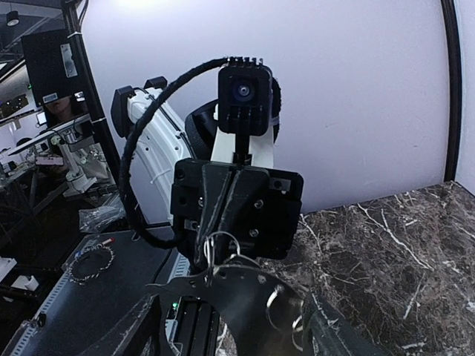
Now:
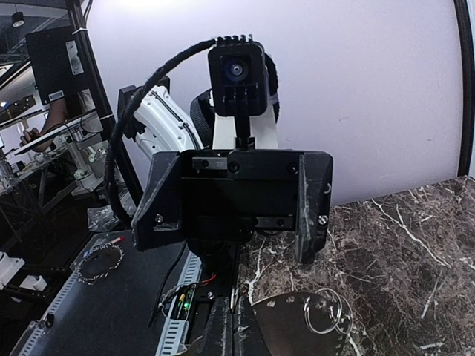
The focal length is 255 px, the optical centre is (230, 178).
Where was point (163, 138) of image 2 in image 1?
[157, 142]
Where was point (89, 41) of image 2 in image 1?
[83, 44]
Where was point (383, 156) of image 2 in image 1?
[369, 161]
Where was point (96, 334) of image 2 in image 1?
[87, 332]
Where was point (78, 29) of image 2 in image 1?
[73, 33]
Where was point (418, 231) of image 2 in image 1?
[403, 234]
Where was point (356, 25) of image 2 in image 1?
[345, 34]
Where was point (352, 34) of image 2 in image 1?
[340, 42]
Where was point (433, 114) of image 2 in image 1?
[420, 121]
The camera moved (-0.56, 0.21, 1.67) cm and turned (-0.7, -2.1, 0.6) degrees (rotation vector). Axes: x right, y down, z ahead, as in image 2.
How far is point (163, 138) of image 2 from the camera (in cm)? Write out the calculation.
Same point in image 1: (157, 142)
Lens distortion: small
Without the rotation = (157, 142) rotated by (0.7, 2.1, -0.6) degrees = (167, 140)
Shift in x = 167 − 163 = 4 px, too small to triangulate
Depth ≈ 36.6 cm
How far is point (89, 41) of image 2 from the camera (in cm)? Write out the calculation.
Same point in image 1: (83, 44)
Lens distortion: too large to triangulate
Depth ≈ 53.7 cm
